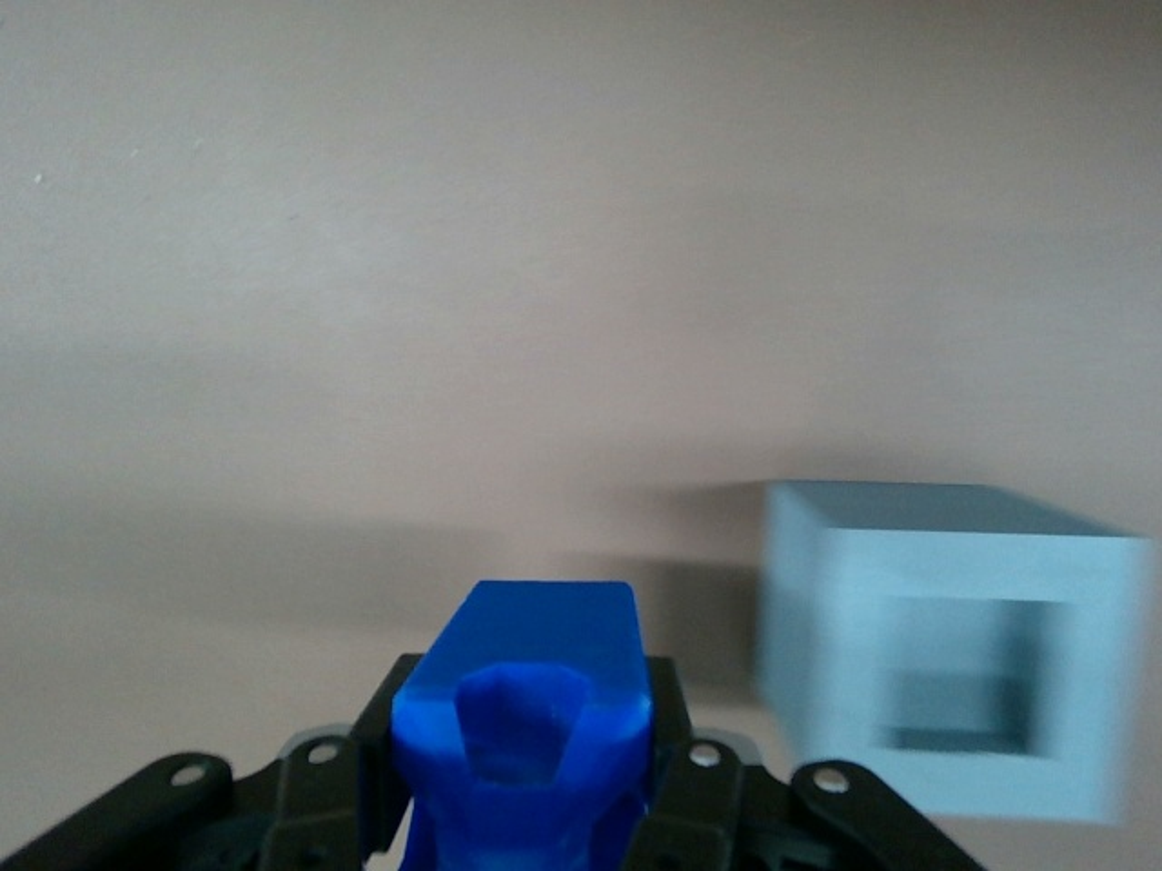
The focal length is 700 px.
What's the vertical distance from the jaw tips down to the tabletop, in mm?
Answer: approximately 134 mm
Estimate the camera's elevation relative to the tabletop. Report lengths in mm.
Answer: approximately 282 mm
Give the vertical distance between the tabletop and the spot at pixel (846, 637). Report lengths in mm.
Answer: approximately 77 mm
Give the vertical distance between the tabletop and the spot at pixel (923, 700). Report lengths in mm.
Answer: approximately 65 mm
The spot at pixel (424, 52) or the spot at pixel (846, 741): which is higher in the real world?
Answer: the spot at pixel (846, 741)
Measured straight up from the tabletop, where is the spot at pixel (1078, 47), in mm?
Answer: approximately 0 mm
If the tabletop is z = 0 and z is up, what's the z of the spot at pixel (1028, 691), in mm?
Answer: approximately 71 mm
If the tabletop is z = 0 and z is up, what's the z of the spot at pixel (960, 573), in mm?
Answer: approximately 78 mm
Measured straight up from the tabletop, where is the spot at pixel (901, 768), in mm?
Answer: approximately 76 mm
